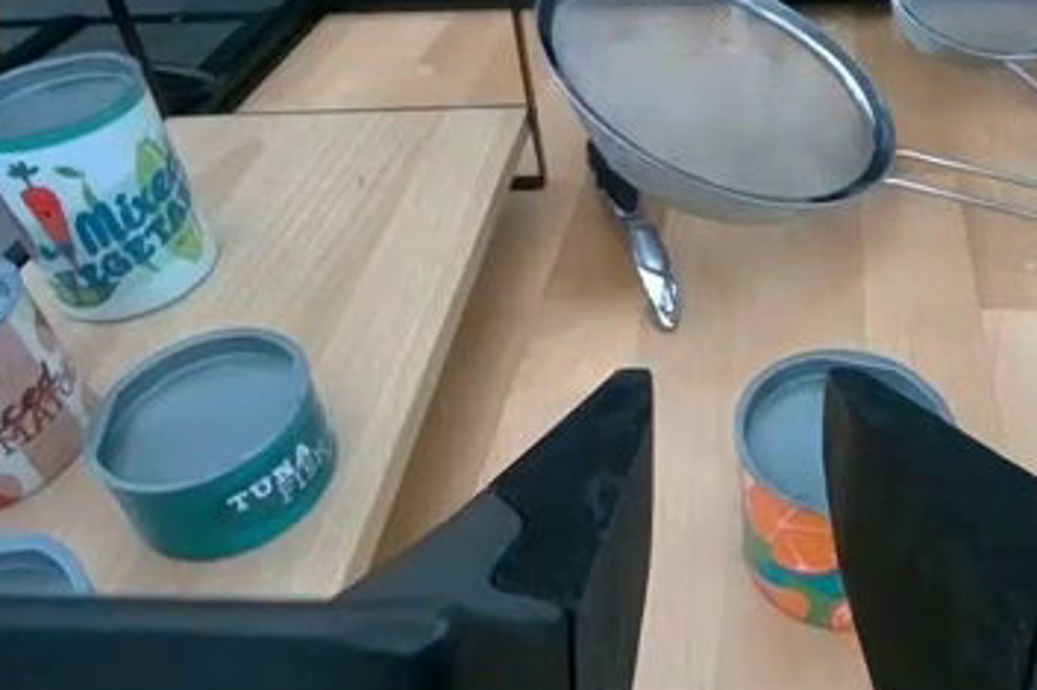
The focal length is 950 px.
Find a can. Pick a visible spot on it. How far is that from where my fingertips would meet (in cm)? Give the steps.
Where the fingertips would meet: pixel (733, 405), depth ≈ 11.0 cm
Can: pixel (60, 127), depth ≈ 32.3 cm
Ahead = object depth − fingertip depth = 32.3 − 11.0 = 21.3 cm
Right of the fingertips ≈ -21.1 cm
Down from the fingertips ≈ -5.7 cm
Straight-line distance = √(ahead² + right² + down²) = √(21.3² + (-21.1)² + (-5.7)²) = 30.5 cm
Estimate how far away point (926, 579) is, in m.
0.075
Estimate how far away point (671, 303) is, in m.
0.404
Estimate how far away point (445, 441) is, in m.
0.363
